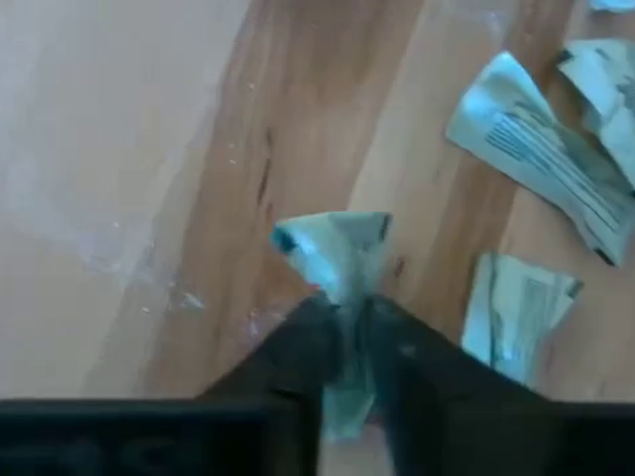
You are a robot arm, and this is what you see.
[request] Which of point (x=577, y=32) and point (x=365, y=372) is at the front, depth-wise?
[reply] Point (x=365, y=372)
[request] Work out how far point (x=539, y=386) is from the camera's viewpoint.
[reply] 11.8 cm
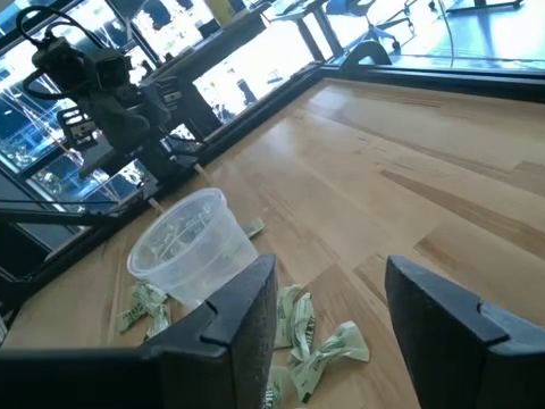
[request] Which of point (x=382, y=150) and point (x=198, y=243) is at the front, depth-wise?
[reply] Point (x=198, y=243)
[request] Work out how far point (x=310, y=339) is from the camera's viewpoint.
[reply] 26.7 cm
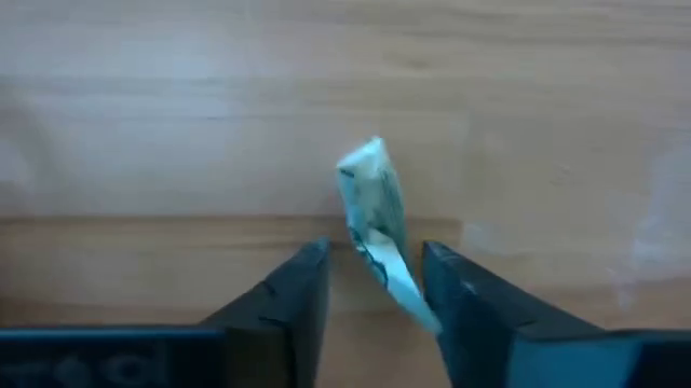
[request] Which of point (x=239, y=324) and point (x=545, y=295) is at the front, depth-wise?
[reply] Point (x=239, y=324)
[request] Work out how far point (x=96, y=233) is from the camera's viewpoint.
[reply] 10.3 cm
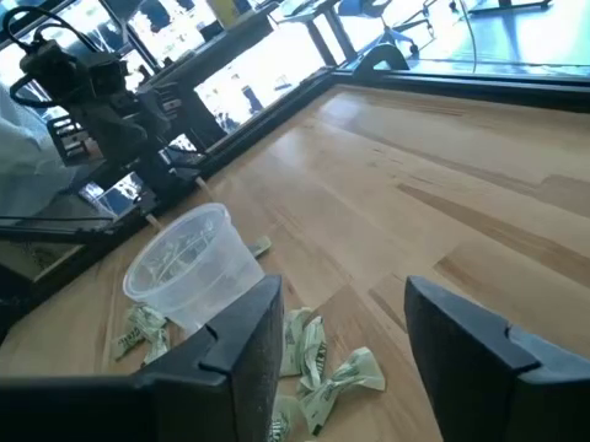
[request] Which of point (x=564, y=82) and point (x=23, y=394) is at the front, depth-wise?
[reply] Point (x=23, y=394)
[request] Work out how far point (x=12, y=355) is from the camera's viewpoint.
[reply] 59.8 cm
